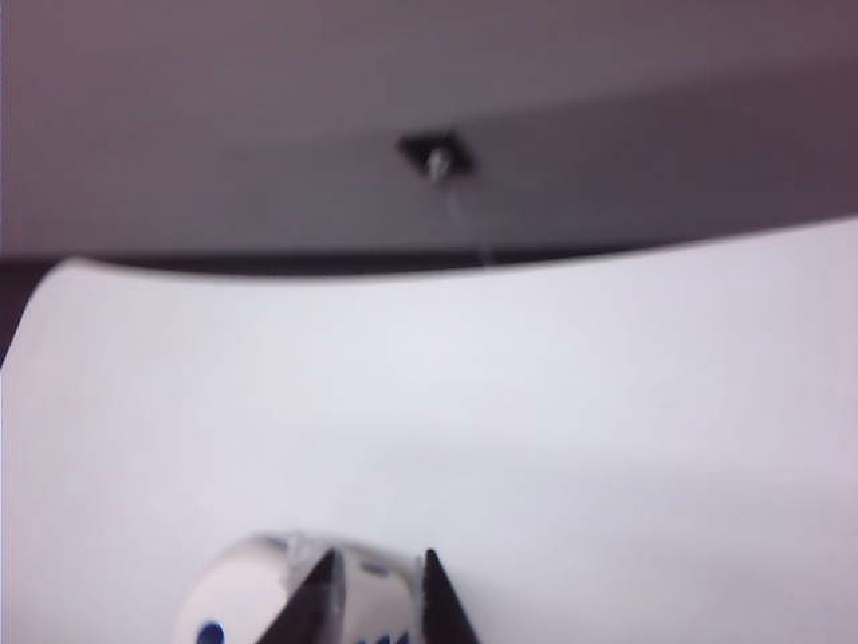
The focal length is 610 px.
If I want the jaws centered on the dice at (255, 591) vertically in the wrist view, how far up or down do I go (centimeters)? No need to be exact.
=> About 15 cm down.
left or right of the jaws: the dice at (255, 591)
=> The dice at (255, 591)? left.
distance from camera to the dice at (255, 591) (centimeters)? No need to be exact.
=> Its depth is about 26 cm.
